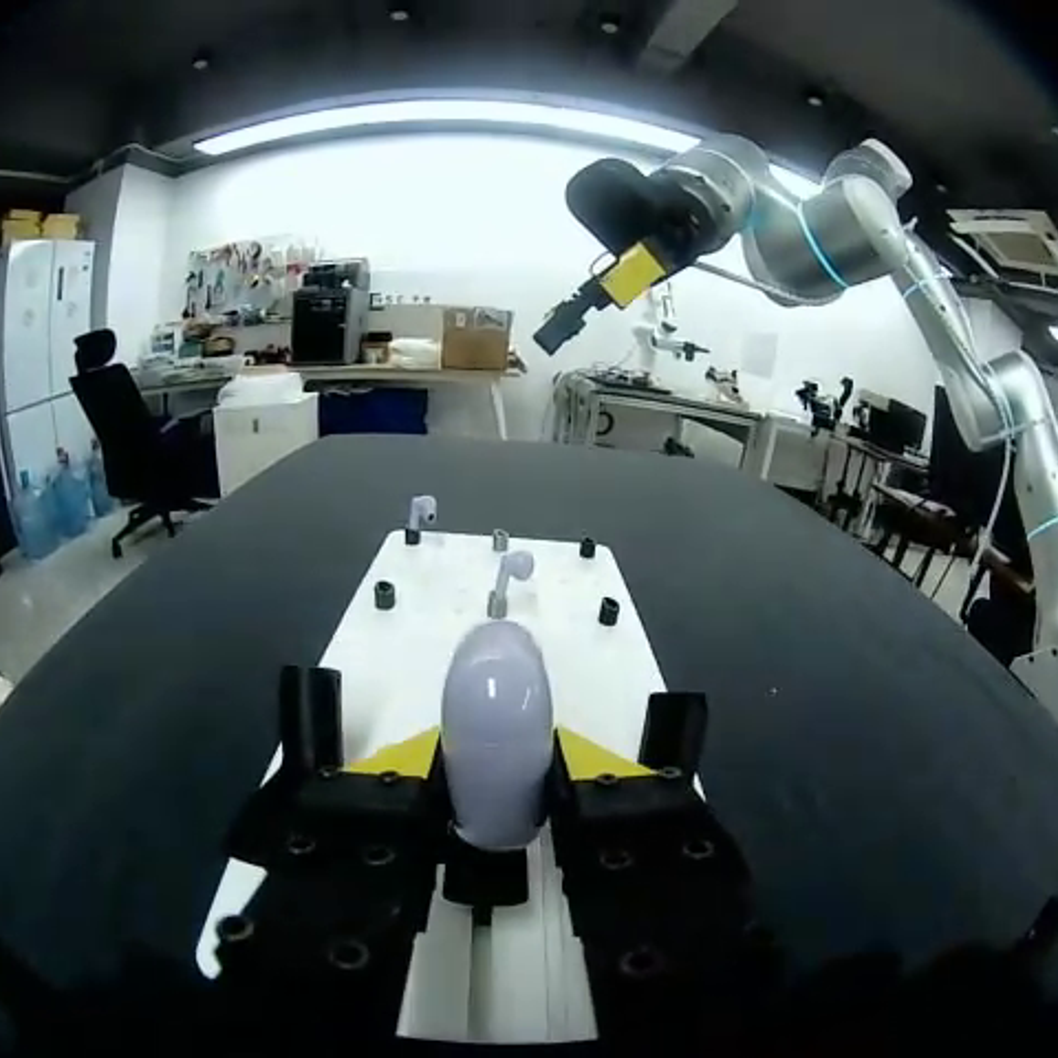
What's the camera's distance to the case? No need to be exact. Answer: 0.09 meters
